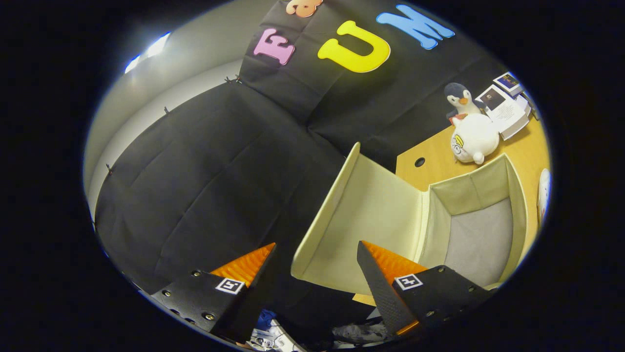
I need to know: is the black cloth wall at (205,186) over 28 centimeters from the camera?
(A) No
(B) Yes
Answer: B
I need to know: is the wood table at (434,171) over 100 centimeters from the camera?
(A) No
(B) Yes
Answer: A
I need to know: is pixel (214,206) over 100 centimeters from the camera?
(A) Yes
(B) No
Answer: B
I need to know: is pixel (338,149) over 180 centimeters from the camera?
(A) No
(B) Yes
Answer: A
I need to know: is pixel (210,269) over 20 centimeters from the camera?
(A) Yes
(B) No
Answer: A
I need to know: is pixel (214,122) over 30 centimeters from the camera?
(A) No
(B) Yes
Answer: B
